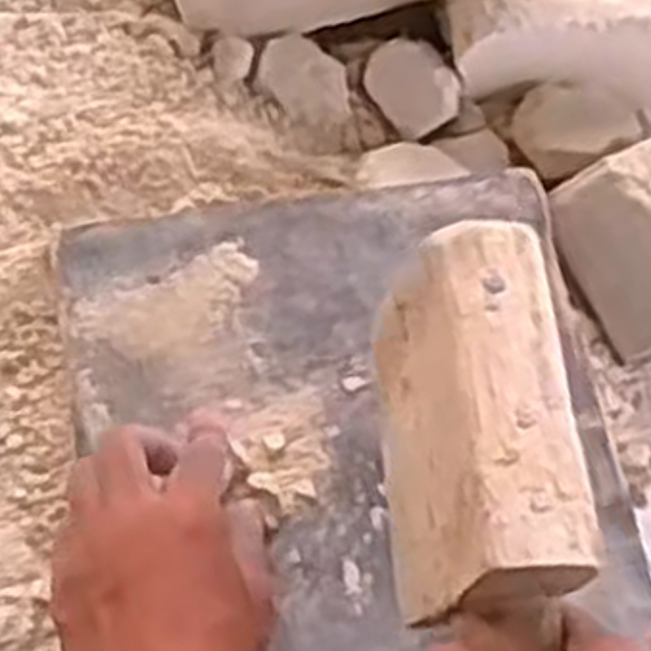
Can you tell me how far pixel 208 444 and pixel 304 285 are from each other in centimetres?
10.2

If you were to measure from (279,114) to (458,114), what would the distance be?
3.88 inches

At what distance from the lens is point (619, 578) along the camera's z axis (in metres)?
0.640

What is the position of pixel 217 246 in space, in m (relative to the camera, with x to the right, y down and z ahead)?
(-0.052, -0.038, 0.677)

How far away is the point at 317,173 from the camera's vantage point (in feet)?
2.481

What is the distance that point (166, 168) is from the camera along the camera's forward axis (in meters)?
0.717

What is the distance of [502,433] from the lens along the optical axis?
1.746 ft

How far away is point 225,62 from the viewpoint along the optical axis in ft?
2.517

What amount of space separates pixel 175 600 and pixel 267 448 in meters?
0.123

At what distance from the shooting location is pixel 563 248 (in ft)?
2.478

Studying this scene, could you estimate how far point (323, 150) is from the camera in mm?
766

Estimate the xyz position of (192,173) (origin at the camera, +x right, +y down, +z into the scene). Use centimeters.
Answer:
(-6.9, -7.9, 72.4)

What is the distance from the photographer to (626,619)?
0.636 metres

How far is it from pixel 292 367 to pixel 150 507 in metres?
0.128

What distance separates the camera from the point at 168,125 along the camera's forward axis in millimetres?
722

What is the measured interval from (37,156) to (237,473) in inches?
7.55

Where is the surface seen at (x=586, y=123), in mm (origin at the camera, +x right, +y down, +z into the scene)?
(144, -112, 784)
